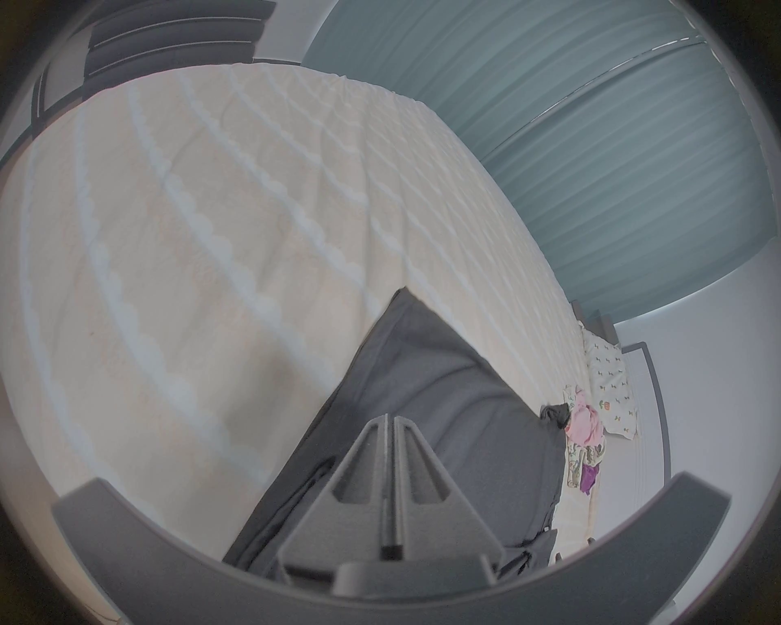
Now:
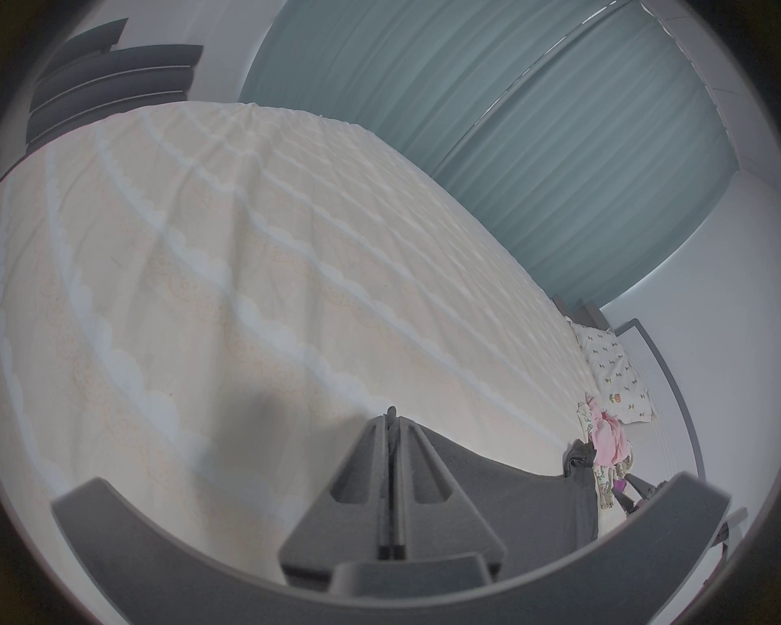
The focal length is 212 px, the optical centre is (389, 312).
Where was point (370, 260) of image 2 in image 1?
[433, 218]
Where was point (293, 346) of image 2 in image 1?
[396, 247]
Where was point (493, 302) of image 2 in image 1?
[510, 274]
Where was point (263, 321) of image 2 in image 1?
[382, 231]
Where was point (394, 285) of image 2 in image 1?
[445, 236]
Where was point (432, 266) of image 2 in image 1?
[470, 234]
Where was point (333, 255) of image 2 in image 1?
[413, 209]
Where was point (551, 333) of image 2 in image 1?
[557, 322]
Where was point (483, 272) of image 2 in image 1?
[508, 252]
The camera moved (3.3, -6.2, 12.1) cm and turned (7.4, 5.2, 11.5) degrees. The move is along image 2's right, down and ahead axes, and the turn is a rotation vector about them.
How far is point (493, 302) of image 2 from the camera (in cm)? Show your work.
Match in image 1: (510, 274)
Lens distortion: too large to triangulate
Depth by eye ≈ 37.8 cm
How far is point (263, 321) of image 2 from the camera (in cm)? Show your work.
Match in image 1: (382, 231)
Lens distortion: too large to triangulate
Depth by eye ≈ 11.8 cm
